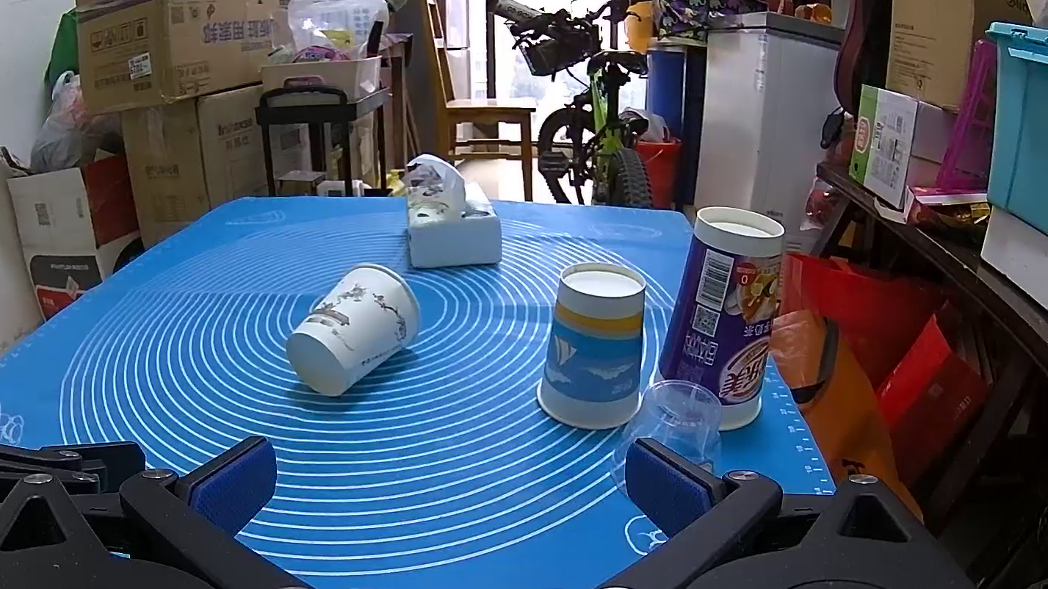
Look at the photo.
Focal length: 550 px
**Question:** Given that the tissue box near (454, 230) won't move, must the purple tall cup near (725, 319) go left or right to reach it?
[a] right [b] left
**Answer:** b

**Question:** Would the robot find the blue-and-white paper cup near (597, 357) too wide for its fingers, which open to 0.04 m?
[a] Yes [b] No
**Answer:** a

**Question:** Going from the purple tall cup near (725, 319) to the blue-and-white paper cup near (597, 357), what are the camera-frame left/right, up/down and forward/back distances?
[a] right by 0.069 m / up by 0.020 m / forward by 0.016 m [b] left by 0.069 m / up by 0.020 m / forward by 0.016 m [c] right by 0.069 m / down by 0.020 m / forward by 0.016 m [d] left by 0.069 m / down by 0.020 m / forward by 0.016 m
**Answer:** d

